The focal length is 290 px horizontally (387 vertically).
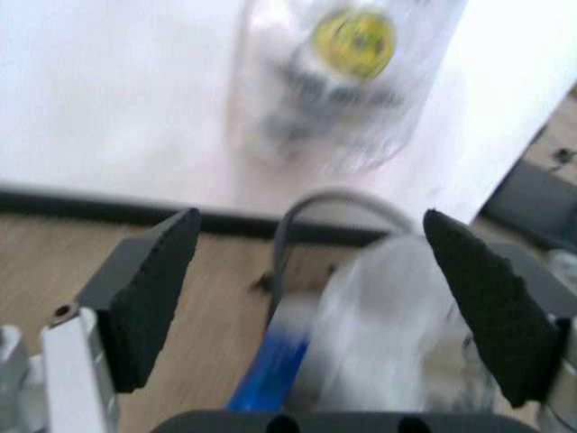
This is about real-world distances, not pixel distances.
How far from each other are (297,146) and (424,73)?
23.1 cm

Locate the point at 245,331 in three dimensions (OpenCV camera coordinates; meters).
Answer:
(-0.072, 0.152, 0.526)

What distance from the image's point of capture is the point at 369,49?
416 millimetres

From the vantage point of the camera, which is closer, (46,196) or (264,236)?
(46,196)

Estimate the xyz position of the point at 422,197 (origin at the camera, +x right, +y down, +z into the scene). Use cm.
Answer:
(32.0, -3.8, 68.5)

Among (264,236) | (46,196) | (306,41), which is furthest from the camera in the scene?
(264,236)

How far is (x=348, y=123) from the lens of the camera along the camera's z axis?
0.464m

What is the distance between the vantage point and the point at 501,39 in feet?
1.641

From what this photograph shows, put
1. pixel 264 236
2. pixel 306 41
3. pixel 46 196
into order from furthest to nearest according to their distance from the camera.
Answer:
pixel 264 236 > pixel 46 196 > pixel 306 41

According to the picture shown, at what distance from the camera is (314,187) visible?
1.925 feet

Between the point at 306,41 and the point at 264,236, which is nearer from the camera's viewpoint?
the point at 306,41

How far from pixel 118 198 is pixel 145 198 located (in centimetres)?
4.4

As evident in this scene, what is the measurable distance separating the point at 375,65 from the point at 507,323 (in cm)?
40.2

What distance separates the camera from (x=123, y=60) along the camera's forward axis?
0.396 meters

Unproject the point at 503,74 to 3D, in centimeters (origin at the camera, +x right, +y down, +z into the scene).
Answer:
(40.6, -20.2, 54.3)

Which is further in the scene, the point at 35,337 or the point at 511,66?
the point at 511,66

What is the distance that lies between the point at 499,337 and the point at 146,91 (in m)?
0.460

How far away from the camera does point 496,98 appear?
570 mm

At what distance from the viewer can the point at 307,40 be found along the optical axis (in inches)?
15.37

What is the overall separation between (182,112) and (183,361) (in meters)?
0.293

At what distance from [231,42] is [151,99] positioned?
0.440ft

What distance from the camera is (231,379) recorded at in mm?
473

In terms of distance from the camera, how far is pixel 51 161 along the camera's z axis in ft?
1.482
